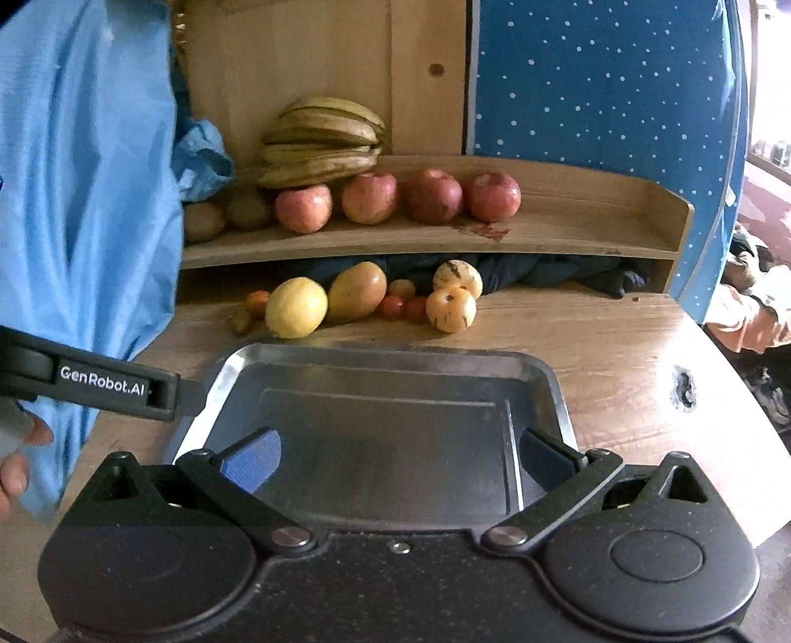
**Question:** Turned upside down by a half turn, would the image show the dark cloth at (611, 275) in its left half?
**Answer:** yes

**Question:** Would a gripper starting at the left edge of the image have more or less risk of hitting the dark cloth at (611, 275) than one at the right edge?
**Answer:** less

